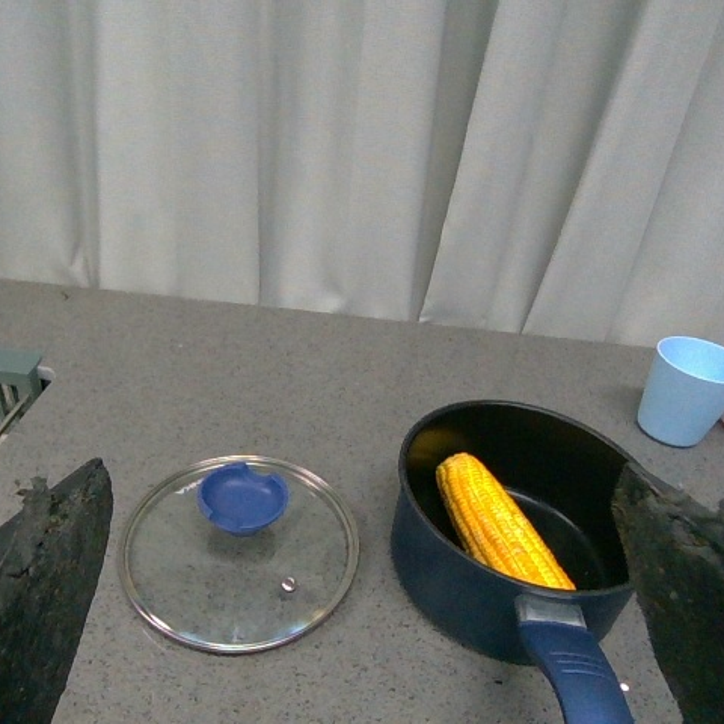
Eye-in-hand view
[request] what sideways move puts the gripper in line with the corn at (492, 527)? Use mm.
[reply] Right 111 millimeters
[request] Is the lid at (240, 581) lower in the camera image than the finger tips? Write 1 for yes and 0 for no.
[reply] 1
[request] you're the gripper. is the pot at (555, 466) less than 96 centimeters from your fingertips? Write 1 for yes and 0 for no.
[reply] 1
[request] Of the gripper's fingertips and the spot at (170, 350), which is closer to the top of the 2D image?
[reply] The spot at (170, 350)
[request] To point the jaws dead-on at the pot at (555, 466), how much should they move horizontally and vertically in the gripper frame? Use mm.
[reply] Right 182 millimeters; down 222 millimeters
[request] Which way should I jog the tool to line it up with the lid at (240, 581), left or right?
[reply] Left
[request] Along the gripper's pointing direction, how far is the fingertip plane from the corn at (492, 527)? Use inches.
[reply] 8.0 inches
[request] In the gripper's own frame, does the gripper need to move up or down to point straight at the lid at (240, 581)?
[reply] Down
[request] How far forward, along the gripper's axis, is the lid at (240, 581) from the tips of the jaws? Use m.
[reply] 0.202 meters
